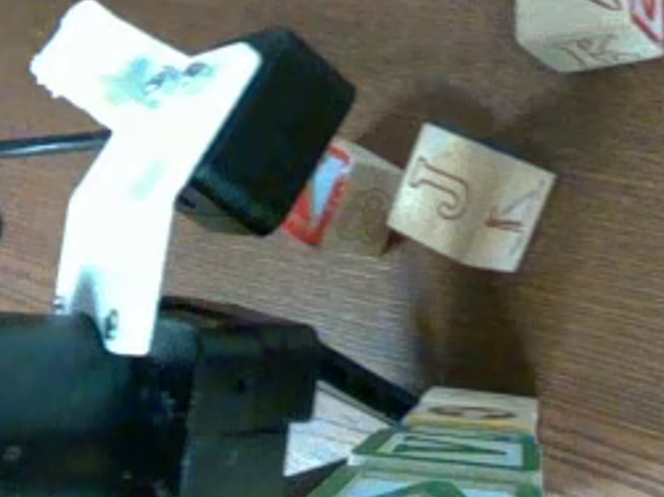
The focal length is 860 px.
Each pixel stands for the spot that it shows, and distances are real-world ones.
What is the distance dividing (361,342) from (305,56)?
0.11 meters

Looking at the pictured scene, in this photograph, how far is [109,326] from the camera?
18.7cm

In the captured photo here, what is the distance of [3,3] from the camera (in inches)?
16.82

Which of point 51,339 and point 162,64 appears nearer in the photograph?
point 51,339

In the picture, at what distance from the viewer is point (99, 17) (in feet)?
0.70

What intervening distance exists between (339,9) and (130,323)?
15.8 centimetres

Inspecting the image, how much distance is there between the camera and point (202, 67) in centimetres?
19.4

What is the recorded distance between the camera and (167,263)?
341 millimetres

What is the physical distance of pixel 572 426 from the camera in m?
0.23

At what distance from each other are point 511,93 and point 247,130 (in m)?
0.10

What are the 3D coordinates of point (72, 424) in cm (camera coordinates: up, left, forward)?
(-3.5, 5.0, 17.5)

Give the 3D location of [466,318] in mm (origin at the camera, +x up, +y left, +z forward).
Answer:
(-21, -41, 256)

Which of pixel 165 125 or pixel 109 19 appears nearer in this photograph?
pixel 165 125

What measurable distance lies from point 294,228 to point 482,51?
0.257 ft

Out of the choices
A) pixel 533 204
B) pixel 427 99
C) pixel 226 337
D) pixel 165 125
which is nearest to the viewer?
pixel 226 337

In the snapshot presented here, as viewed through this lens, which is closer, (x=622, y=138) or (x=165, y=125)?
(x=165, y=125)

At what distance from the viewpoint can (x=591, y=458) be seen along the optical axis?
0.23 meters

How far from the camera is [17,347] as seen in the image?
0.18 meters

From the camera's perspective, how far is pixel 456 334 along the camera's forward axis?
0.26m

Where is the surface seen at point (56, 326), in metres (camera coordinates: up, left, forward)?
(-0.017, 0.057, 0.189)

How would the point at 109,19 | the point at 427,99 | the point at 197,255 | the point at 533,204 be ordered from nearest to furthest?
the point at 109,19 → the point at 533,204 → the point at 427,99 → the point at 197,255

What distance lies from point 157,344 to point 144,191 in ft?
0.10

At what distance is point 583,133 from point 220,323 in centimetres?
12.1
